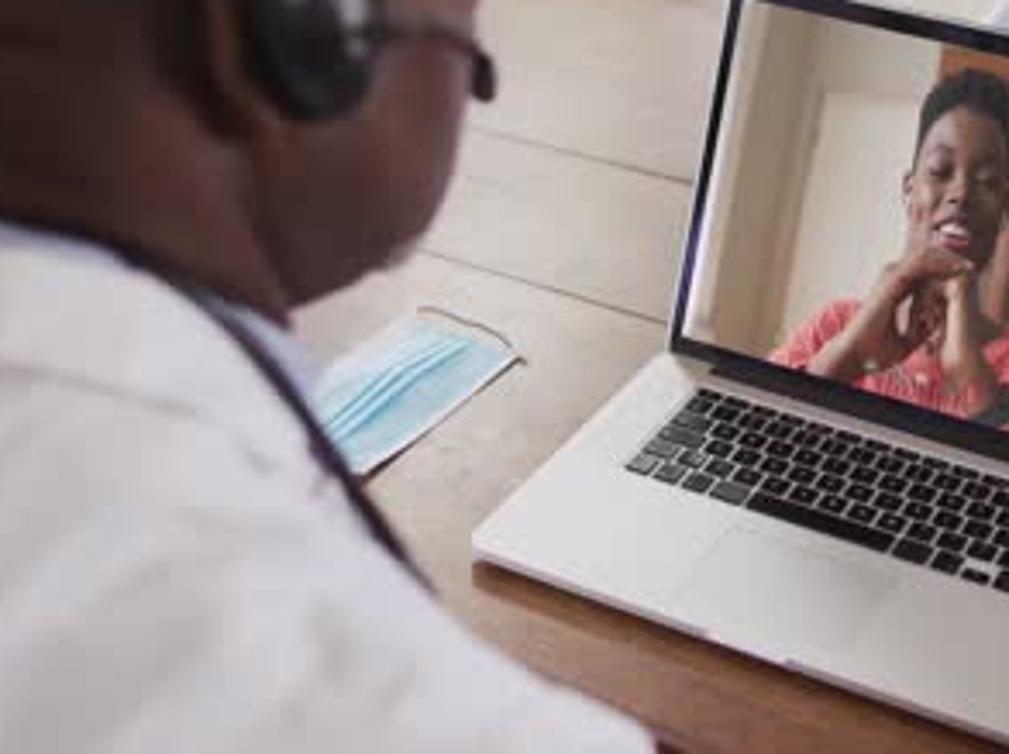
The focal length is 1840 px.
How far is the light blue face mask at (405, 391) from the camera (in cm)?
119.3
